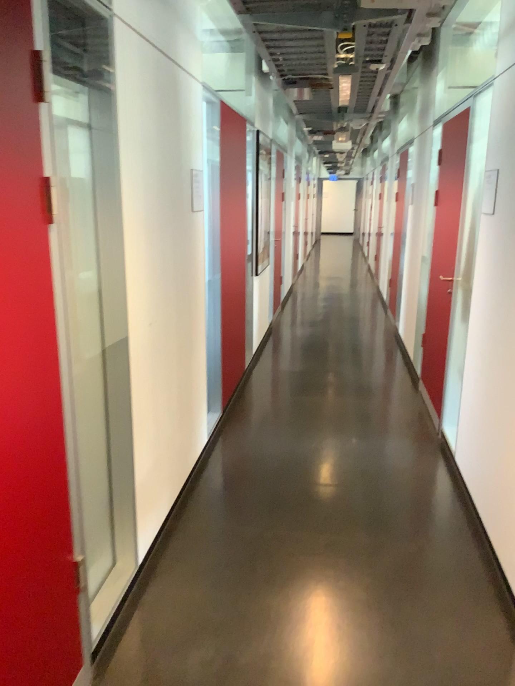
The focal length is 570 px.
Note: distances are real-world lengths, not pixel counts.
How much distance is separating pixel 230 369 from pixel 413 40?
245cm

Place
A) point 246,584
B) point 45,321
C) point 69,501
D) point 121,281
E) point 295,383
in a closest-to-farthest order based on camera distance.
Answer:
point 45,321 → point 69,501 → point 121,281 → point 246,584 → point 295,383

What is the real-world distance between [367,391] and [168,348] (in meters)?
2.45

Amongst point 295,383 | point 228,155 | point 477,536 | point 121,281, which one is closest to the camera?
point 121,281

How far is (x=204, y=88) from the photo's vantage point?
3.22 m

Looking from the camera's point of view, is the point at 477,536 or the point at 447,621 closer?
the point at 447,621

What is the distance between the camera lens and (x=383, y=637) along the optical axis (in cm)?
209

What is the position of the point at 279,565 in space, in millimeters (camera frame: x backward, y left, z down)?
(-2488, -98, 1004)

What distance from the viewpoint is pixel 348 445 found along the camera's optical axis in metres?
3.69

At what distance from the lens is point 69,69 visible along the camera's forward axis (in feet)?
5.94

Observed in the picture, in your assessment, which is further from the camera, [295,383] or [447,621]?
[295,383]

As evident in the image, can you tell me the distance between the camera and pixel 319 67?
331 centimetres

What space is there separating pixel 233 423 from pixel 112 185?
91.9 inches

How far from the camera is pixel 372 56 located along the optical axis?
3.26 m

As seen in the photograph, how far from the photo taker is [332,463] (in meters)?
3.43

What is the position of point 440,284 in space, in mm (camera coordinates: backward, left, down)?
(-3996, -1286, -361)

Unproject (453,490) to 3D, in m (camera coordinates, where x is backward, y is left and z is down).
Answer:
(-3.12, -1.08, 0.85)

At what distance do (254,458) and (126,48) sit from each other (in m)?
2.36

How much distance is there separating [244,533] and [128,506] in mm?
678

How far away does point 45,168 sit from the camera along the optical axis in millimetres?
1453

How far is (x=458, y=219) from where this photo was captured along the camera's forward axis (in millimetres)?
3631

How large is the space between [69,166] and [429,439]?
2885 millimetres

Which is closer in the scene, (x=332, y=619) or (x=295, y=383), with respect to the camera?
(x=332, y=619)
